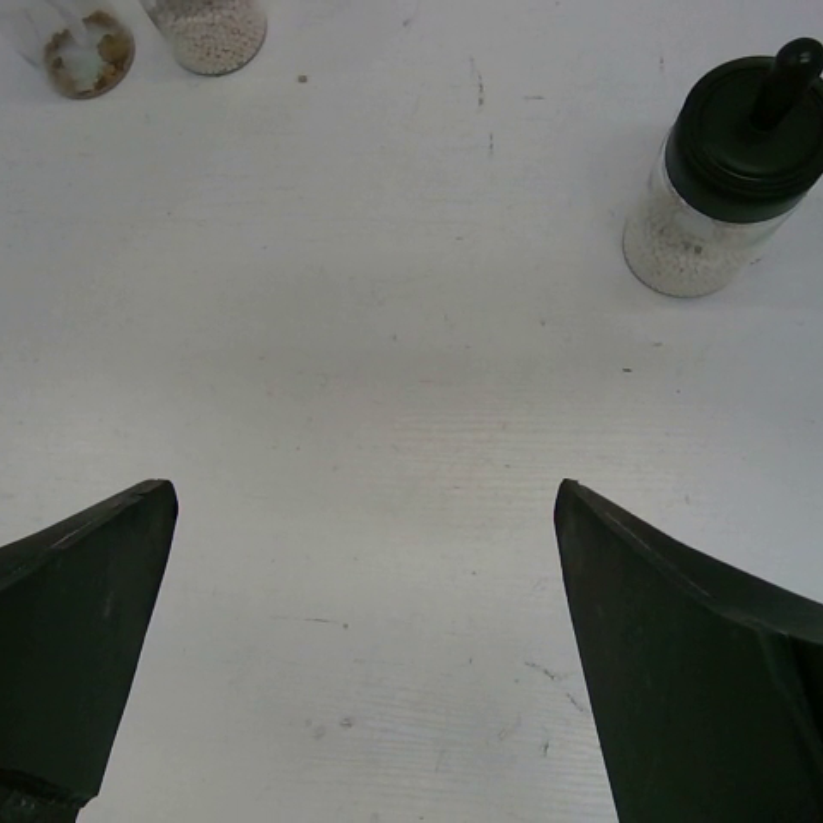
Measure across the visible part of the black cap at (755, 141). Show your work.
Real size ~ 6.4 cm
Edges: (729, 62), (779, 213)
Size in the image = sqrt((779 - 729)**2 + (213 - 62)**2) = 159 px
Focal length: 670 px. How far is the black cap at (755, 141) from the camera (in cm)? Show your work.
Distance from the camera = focal length * real size / size in the image = 670 * 6.4 / 159 = 27.0 cm
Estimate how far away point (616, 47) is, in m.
0.395
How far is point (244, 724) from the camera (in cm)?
35.0
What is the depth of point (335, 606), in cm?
35.6
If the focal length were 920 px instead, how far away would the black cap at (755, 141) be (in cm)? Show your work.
Distance from the camera = focal length * real size / size in the image = 920 * 6.4 / 159 = 37.0 cm
